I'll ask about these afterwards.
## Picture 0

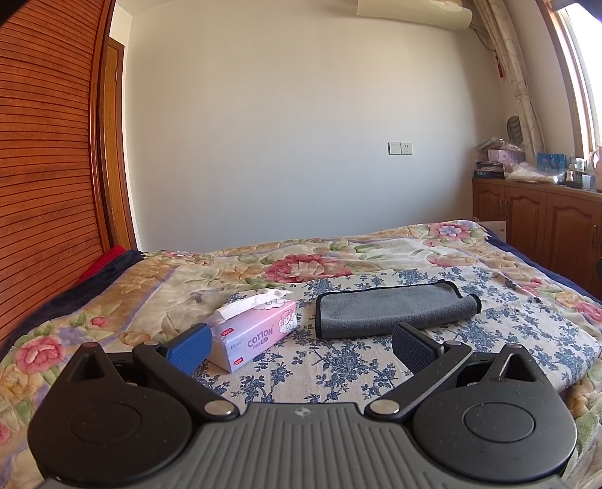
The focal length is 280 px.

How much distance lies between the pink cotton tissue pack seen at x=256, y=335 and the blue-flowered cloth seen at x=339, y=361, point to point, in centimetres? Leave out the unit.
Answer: 11.9
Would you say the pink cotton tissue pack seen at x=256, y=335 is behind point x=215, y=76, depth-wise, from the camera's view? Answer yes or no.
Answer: No.
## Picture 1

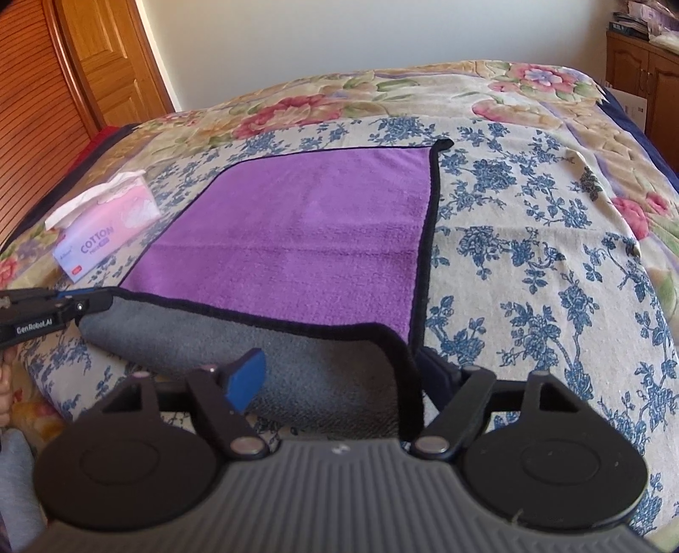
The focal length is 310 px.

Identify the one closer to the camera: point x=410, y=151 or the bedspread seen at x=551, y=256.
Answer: bedspread seen at x=551, y=256
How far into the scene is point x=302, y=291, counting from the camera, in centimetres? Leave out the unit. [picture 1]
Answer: 19.8
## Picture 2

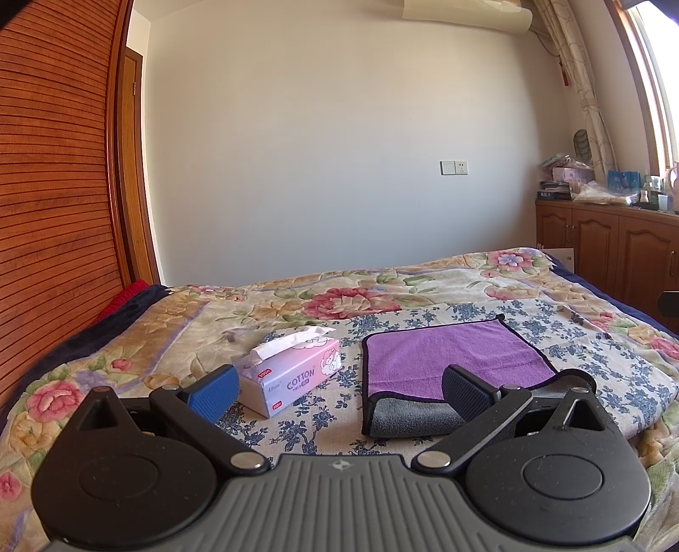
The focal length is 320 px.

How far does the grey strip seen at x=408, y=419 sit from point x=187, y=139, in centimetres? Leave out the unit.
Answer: 188.4
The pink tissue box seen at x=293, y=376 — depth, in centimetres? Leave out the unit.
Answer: 38.3
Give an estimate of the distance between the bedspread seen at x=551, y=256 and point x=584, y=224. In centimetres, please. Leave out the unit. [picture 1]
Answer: 6.4
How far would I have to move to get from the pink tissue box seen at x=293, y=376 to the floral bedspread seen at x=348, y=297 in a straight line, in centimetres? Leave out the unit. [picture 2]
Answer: 50.5
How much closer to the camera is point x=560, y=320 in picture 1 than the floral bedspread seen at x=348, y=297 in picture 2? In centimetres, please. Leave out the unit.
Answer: 72.4
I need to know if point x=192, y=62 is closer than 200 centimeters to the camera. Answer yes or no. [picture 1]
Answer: Yes.
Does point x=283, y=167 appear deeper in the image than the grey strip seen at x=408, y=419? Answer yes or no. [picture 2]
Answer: Yes.
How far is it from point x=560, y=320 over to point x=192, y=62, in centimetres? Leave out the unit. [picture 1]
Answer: 194.2
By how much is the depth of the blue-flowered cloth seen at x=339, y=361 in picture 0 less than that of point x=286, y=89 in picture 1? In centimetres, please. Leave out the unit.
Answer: 34.7
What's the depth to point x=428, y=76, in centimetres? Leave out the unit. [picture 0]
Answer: 145.1
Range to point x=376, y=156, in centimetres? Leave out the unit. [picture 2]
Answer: 159.8
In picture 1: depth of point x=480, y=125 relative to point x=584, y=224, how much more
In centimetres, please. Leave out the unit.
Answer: 14.5
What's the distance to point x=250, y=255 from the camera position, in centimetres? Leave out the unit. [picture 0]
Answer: 97.0
